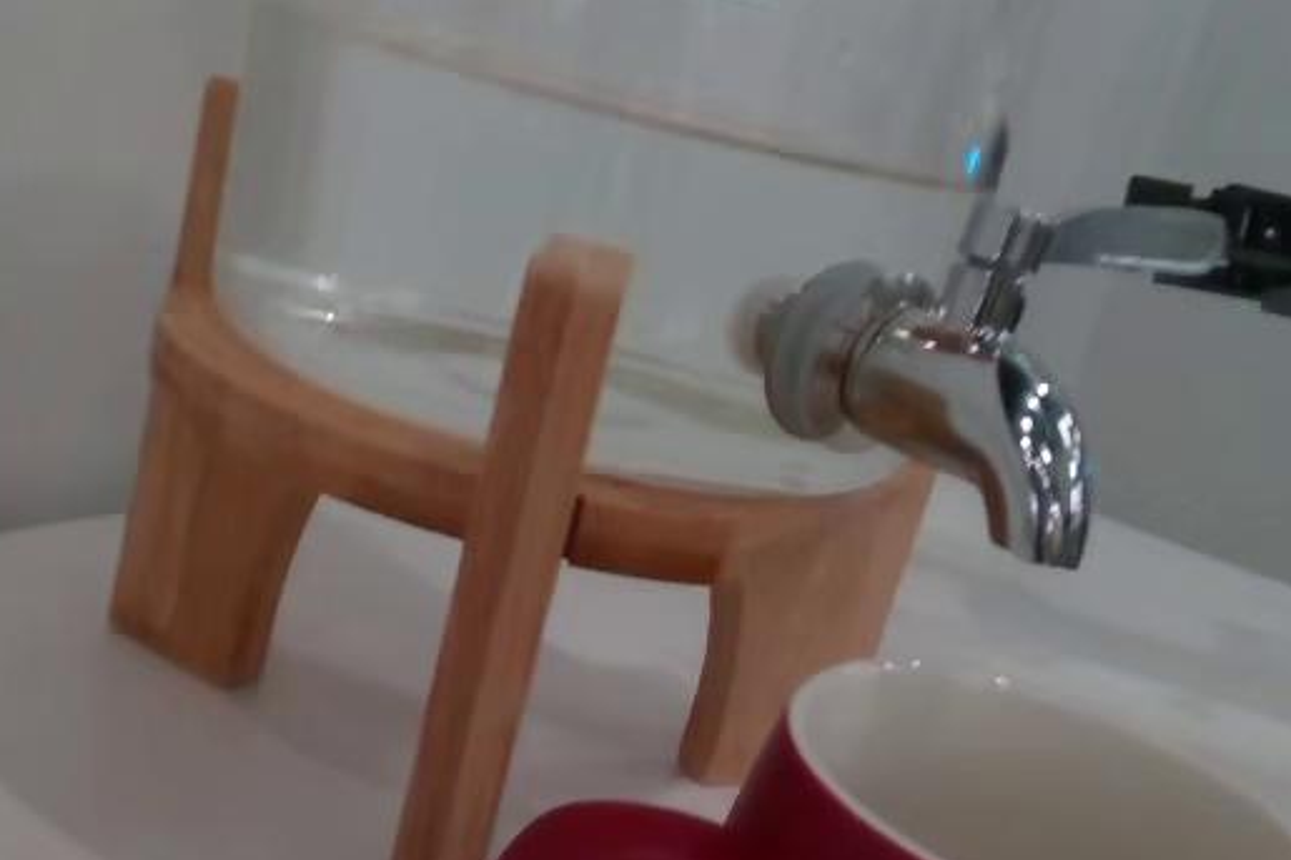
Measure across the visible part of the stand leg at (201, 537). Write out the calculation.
Physical span ≈ 4.3 cm
Edges: (128, 514), (288, 564)
Apparent span = √((288 − 128)² + (564 − 514)²) = 168 px
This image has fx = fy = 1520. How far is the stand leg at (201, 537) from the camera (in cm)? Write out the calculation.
Depth = focal length × physical span ÷ apparent span = 1520 × 4.3 ÷ 168 = 38.9 cm
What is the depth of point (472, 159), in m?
0.263
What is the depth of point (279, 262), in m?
0.281
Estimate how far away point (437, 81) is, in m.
0.262
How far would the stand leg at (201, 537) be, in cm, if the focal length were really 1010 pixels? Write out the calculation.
Depth = focal length × physical span ÷ apparent span = 1010 × 4.3 ÷ 168 = 25.9 cm
